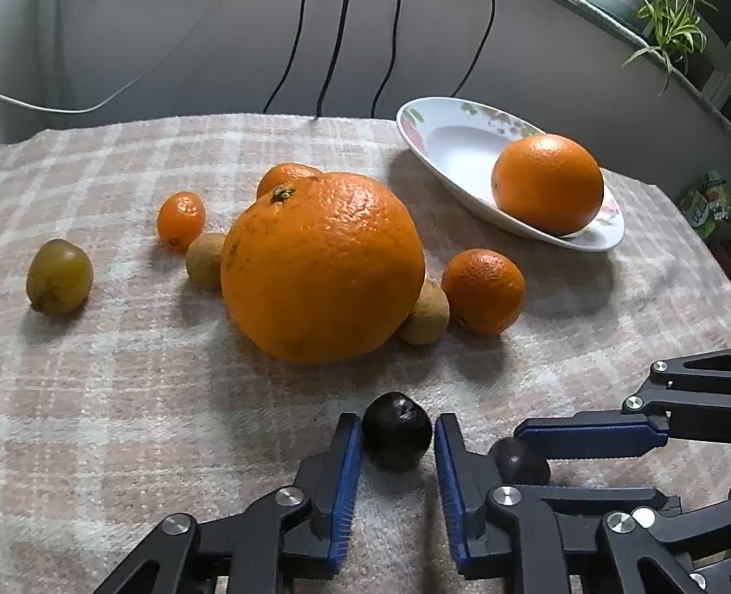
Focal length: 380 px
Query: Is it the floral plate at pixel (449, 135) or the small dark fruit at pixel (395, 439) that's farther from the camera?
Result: floral plate
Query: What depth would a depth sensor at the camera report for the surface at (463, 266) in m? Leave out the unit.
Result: 0.153
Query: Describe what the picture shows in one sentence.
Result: Black gripper jaws are positioned around a small dark round object on a cloth-covered table, with several orange fruits, other small round items and a plate behind it.
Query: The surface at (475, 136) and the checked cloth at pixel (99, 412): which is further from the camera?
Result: surface at (475, 136)
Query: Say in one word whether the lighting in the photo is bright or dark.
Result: Bright
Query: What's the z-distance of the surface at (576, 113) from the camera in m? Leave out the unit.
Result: 0.458
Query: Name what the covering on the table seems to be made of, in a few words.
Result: Woven fabric
